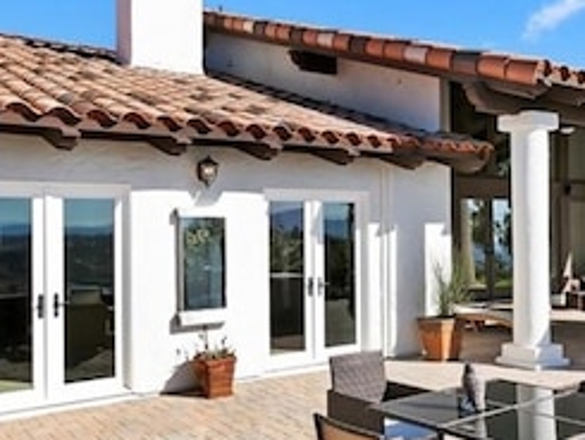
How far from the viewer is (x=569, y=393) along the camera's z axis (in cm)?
576

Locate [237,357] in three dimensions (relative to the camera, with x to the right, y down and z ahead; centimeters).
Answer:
(-75, 195, 1010)

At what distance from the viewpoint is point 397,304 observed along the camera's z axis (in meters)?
11.6

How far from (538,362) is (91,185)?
21.7ft

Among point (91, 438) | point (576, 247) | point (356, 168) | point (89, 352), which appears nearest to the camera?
point (91, 438)

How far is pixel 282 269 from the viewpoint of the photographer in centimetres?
1069

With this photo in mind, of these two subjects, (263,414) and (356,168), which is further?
(356,168)

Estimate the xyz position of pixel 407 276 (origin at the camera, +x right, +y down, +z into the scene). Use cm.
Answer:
(193, 93, 1163)

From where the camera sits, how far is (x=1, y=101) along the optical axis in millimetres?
7892

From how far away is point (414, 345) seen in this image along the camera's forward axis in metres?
11.7

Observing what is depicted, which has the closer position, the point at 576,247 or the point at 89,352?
the point at 89,352

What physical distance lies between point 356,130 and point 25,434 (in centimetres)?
594

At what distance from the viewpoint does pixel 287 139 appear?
31.7ft

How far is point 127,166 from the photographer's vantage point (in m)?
9.33

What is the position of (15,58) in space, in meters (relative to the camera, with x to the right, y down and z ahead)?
(-4.28, -2.52, 11.36)

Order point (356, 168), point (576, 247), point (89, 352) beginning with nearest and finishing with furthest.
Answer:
point (89, 352)
point (356, 168)
point (576, 247)

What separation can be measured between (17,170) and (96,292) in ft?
5.85

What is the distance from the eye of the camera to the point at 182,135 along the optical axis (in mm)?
8930

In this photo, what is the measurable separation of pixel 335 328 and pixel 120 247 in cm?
371

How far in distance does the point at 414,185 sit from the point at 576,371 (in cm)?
388

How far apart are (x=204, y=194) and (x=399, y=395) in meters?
4.61

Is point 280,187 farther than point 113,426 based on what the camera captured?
Yes

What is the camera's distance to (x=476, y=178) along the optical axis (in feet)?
47.5
